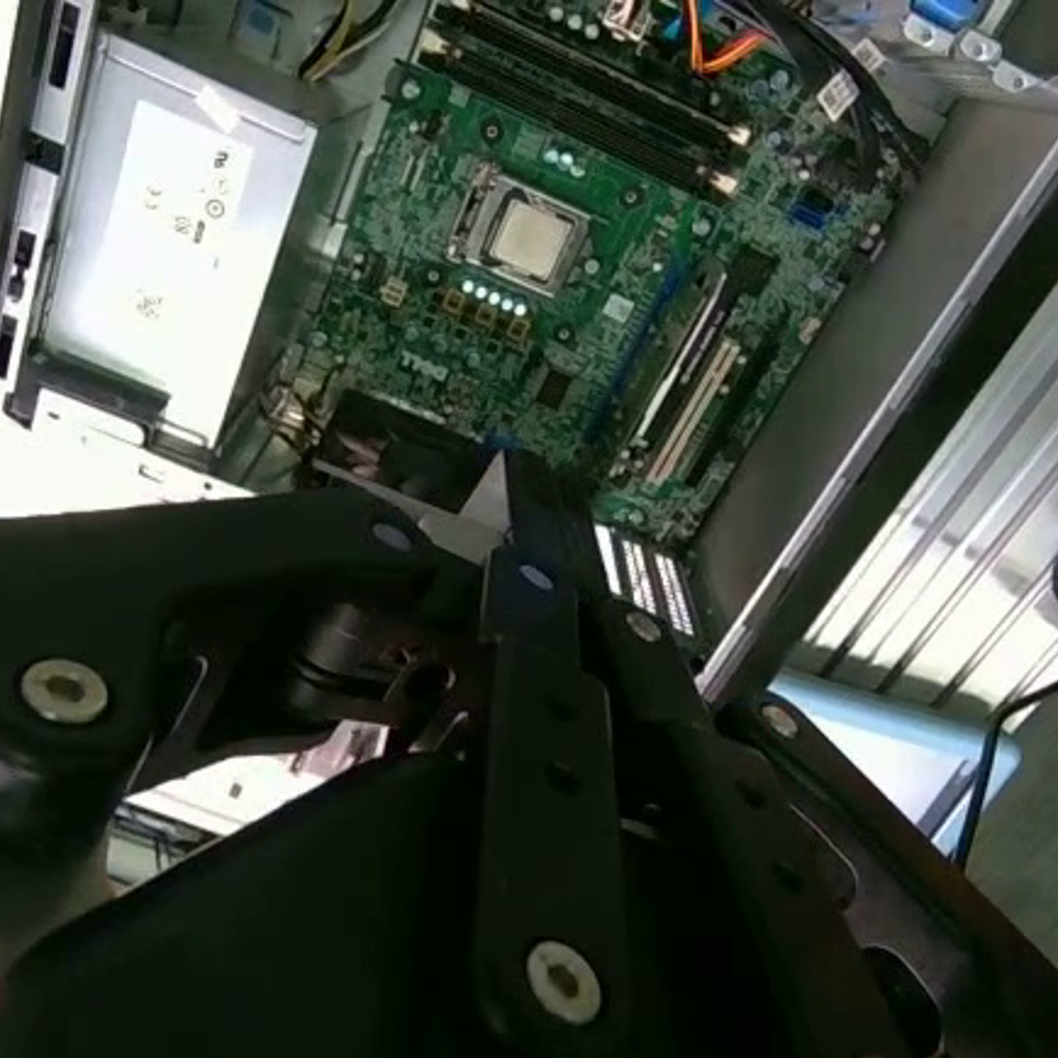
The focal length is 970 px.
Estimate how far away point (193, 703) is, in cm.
9.9
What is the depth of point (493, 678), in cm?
9.3
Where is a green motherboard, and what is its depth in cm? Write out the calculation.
Position in the image: (591, 298)
Opposite edges: (370, 157), (809, 339)
Size in pixels = sqrt((809 - 370)**2 + (339 - 157)**2) = 475 px
Physical size ~ 24.3 cm
Depth = focal length * physical size / size in pixels = 970 * 24.3 / 475 = 49.6 cm
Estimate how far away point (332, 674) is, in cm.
11.2
